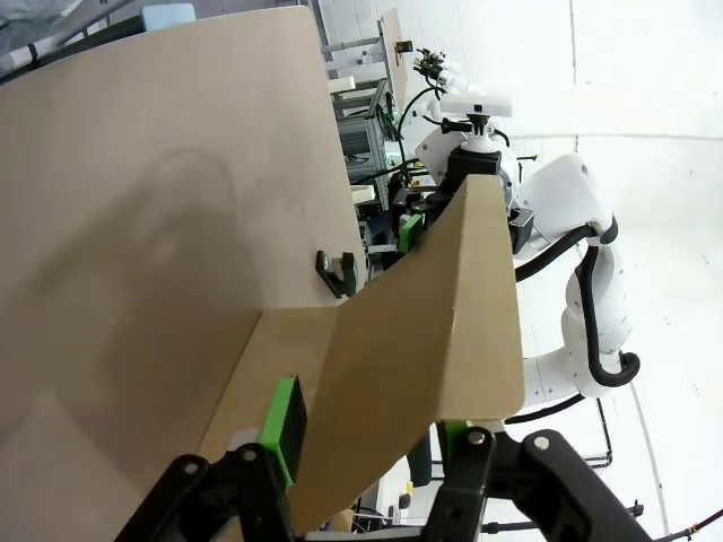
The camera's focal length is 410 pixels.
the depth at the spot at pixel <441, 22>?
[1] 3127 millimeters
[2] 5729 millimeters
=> 1
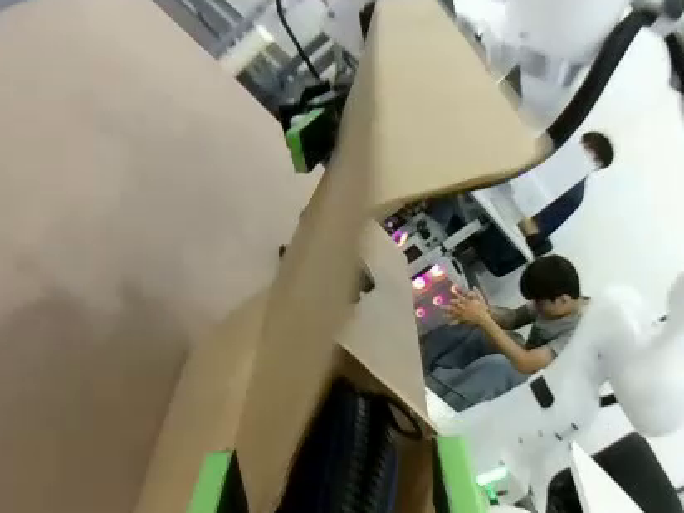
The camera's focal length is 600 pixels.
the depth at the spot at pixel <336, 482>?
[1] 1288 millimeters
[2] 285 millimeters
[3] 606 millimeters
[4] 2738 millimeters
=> 2
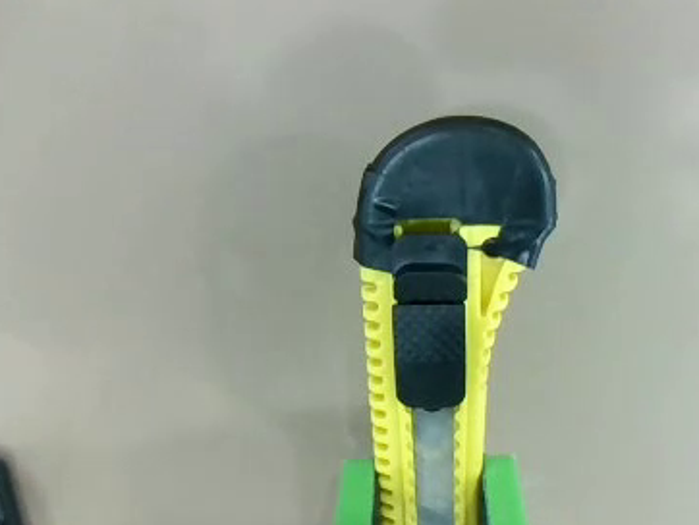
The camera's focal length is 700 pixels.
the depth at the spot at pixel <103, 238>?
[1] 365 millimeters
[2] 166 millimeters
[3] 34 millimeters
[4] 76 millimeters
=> 2
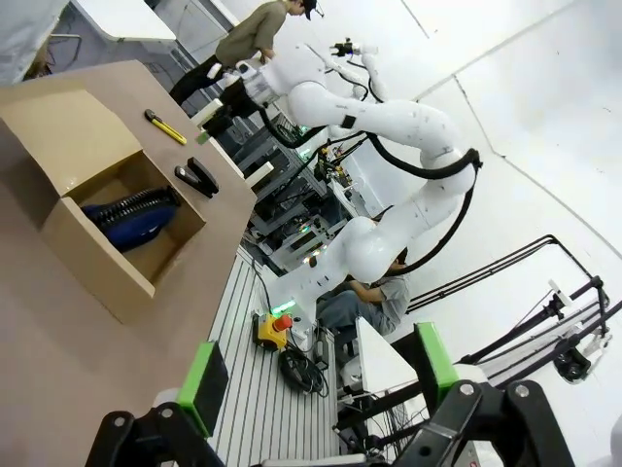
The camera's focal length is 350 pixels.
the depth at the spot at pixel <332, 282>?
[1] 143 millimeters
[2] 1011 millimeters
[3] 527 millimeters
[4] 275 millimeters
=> 2
